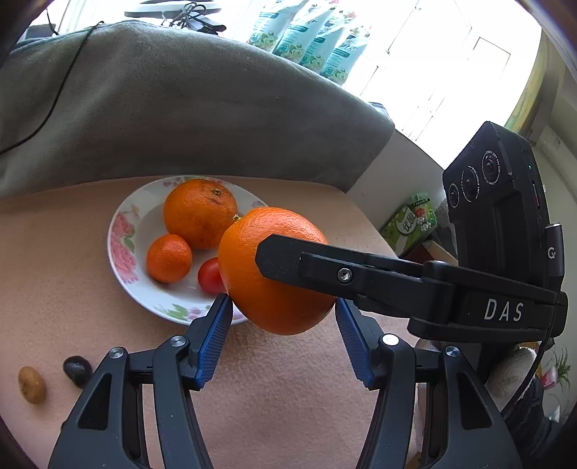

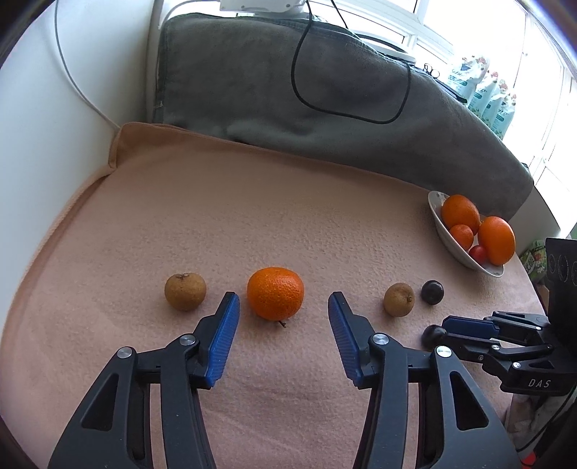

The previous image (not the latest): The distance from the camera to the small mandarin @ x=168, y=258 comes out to 0.157 m.
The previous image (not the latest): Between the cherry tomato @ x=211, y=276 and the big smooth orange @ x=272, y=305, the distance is 0.092 m.
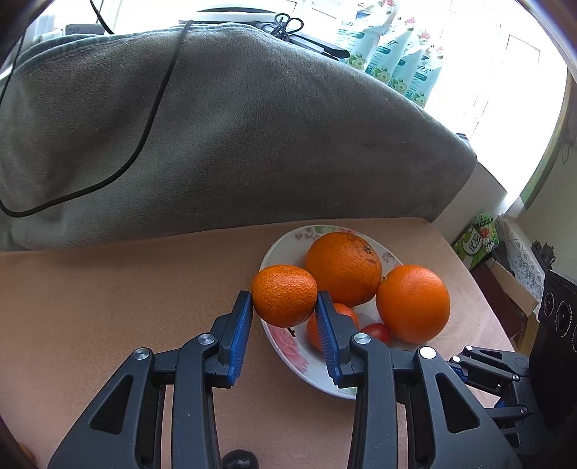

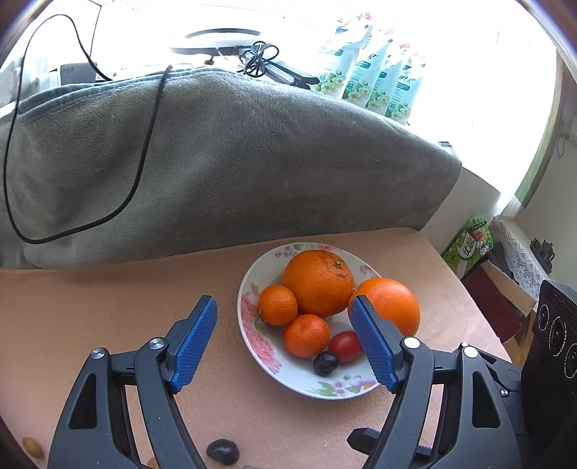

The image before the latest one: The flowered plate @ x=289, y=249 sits 0.207 m from the camera.
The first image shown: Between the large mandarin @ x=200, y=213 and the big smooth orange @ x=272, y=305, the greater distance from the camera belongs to the large mandarin.
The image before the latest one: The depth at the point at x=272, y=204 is 0.213 m.
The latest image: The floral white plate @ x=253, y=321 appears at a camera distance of 0.185 m.
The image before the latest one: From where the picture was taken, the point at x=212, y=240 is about 0.210 m away.
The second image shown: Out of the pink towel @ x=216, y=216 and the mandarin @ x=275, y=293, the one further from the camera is the pink towel.
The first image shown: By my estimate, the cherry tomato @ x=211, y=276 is 0.173 m from the camera.
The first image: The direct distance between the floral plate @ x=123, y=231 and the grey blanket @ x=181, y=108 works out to 0.133 m.
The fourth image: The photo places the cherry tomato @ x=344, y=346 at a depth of 0.182 m.
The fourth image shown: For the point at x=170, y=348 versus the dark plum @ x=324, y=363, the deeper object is the dark plum @ x=324, y=363.
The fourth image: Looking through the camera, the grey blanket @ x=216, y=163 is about 0.163 m away.
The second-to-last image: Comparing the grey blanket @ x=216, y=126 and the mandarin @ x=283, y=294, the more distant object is the grey blanket.
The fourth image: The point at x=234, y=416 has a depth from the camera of 0.137 m.
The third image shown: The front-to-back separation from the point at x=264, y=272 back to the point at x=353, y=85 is 0.028 m.
